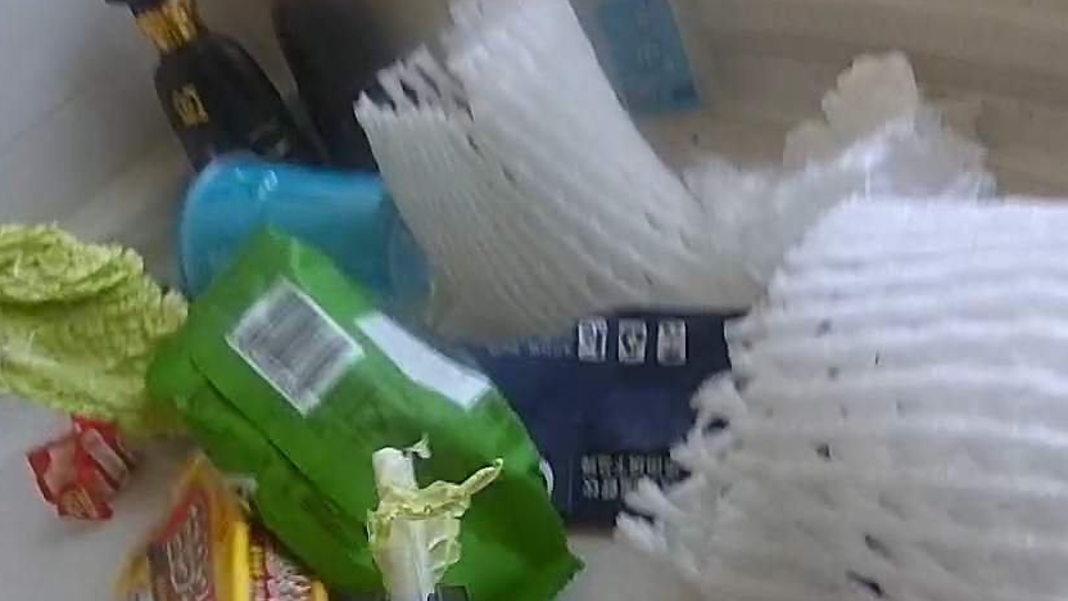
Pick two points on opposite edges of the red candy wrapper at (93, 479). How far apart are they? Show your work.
True size ≈ 3.3 cm
Edge pixels: (58, 436), (113, 504)
Size in the image = √((113 - 58)² + (504 - 436)²) = 87 px
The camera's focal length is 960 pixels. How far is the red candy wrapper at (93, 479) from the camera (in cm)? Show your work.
Distance from the camera = focal length · true size / size in the image = 960 · 3.3 / 87 = 36.4 cm
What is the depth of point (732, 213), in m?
0.256
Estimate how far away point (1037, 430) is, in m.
0.132
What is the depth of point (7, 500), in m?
0.396
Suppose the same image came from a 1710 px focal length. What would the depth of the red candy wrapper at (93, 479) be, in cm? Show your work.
Distance from the camera = focal length · true size / size in the image = 1710 · 3.3 / 87 = 64.9 cm
